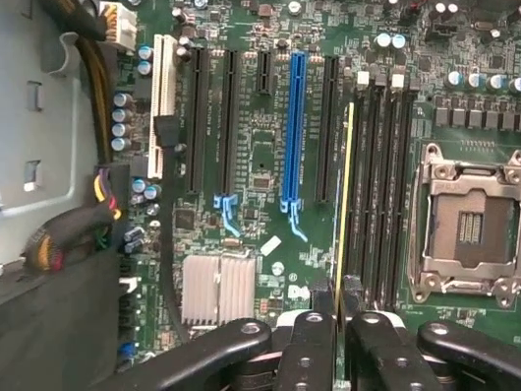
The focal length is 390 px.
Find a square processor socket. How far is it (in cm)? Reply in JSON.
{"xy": [474, 252], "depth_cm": 24.6}
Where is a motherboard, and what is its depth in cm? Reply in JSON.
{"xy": [367, 132], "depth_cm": 24.3}
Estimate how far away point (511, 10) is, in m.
0.235
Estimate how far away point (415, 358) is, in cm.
8.6
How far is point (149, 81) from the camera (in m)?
0.237
